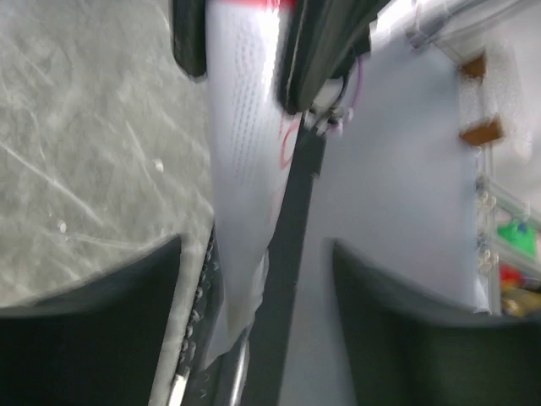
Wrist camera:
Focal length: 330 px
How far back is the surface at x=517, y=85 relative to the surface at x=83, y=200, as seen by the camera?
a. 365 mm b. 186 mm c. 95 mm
a. 365 mm
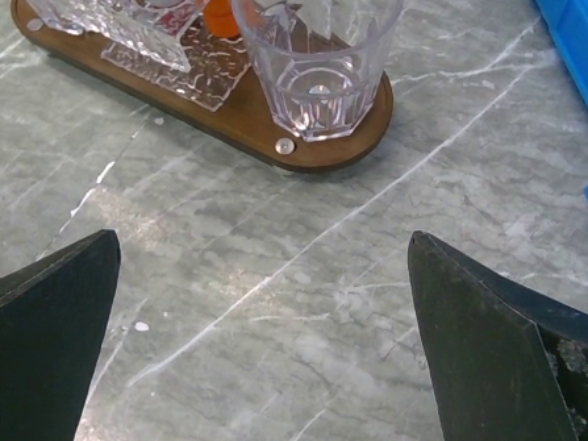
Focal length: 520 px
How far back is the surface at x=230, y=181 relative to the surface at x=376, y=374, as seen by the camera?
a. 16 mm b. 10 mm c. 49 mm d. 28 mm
c. 49 mm
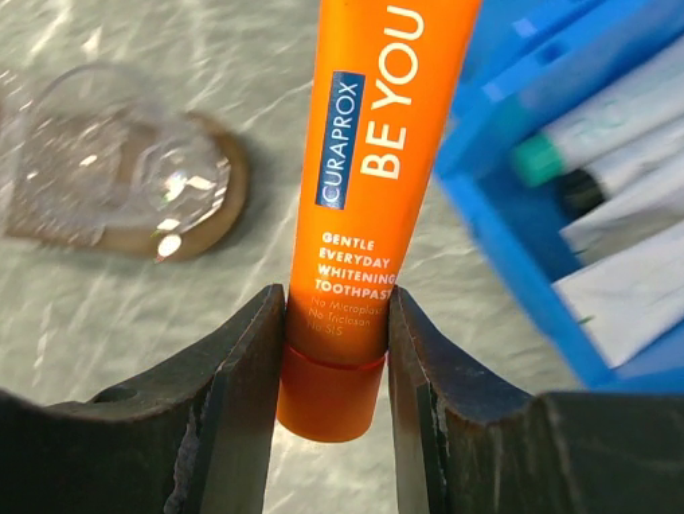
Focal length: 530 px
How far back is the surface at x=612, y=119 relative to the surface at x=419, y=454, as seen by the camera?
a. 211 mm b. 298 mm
a. 211 mm
